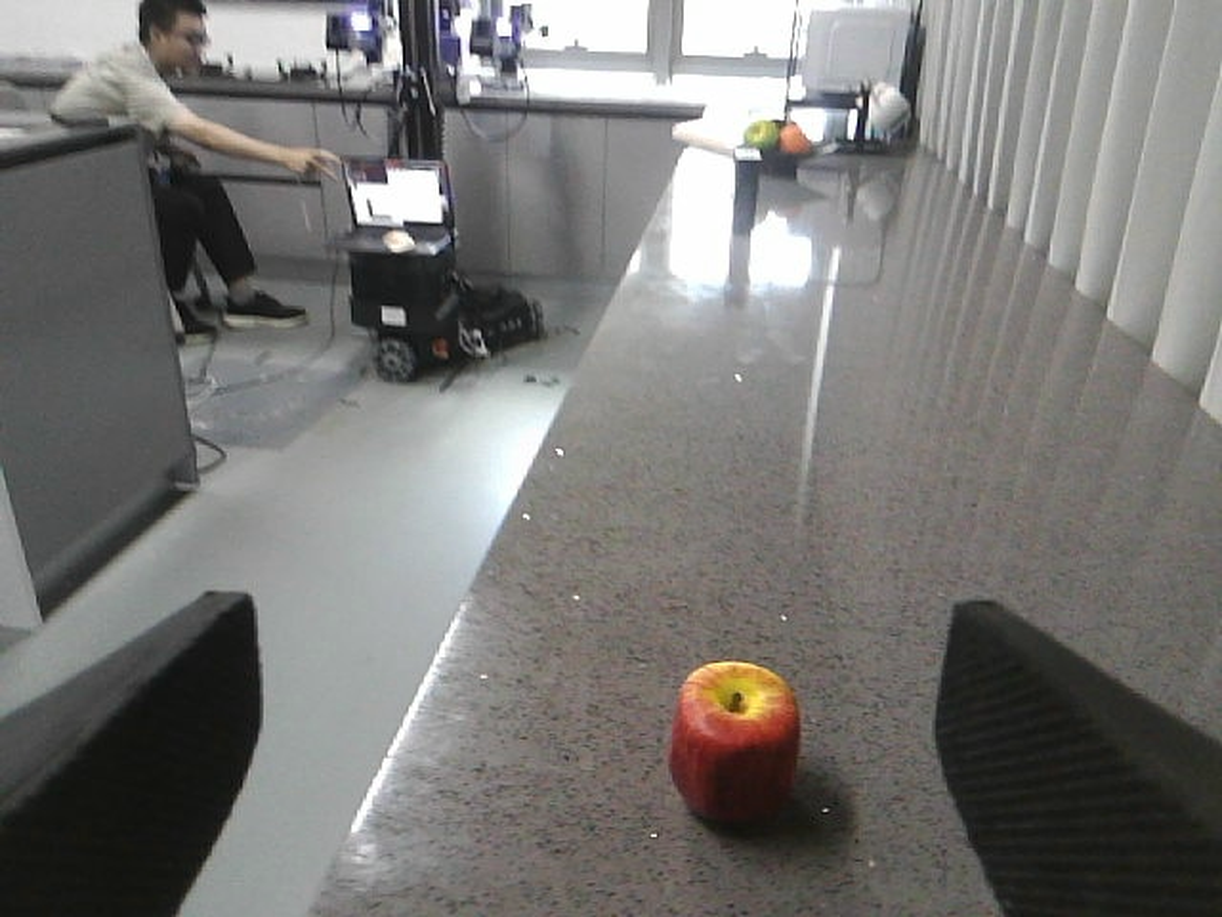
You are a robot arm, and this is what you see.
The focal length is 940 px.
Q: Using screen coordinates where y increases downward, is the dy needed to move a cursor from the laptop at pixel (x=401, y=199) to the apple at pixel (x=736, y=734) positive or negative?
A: positive
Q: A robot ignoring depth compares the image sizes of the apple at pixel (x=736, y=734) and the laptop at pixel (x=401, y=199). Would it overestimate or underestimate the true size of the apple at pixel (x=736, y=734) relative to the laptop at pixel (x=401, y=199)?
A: overestimate
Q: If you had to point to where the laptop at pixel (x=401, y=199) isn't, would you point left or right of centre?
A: right
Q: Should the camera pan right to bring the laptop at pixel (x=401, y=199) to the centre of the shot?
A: no
